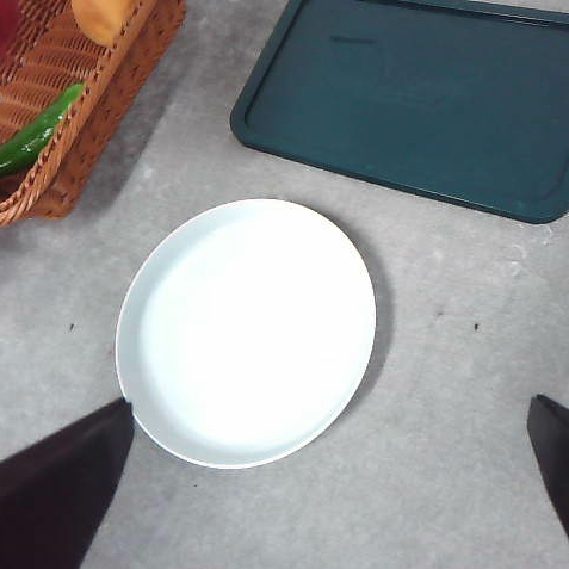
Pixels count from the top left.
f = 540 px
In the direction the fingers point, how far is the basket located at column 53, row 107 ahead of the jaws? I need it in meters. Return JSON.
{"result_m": 0.339}
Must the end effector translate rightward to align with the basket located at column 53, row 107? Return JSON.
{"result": false}
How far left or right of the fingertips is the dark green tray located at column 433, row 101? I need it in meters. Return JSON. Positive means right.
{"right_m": 0.077}
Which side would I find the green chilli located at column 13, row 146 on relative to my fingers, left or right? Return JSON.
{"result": "left"}
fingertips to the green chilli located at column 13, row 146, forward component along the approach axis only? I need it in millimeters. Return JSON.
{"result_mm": 323}
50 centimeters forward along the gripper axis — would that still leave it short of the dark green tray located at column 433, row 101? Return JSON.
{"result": false}
